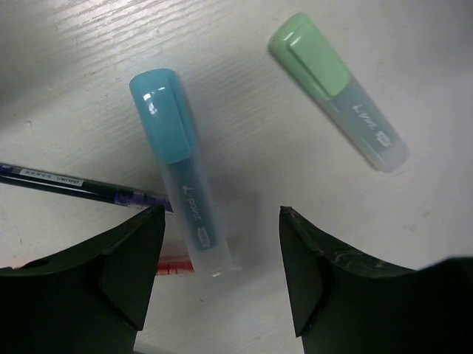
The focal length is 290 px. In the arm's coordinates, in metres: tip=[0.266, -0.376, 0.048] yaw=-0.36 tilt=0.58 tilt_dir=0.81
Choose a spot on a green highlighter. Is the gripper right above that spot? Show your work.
Green highlighter: pixel (299, 47)
Spot straight below the gripper: (214, 199)
Offset right in the image ~ 0.046 m
Offset up in the image ~ 0.080 m
Image right, in the arm's axes = (cos(yaw), sin(yaw)) = (cos(-0.36), sin(-0.36)) = (0.936, -0.352)
Image up, in the arm's axes = (-sin(yaw), cos(yaw)) = (0.352, 0.936)
Move = offset right * image right + offset up * image up = 0.046 * (0.936, -0.352) + 0.080 * (0.352, 0.936) = (0.071, 0.059) m
New position = tip + move = (0.266, -0.376) + (0.071, 0.059) = (0.337, -0.317) m
Length of the move = sqrt(0.071**2 + 0.059**2) = 0.092 m
Lined up (within 0.02 m)? 0.092 >= 0.02, so no
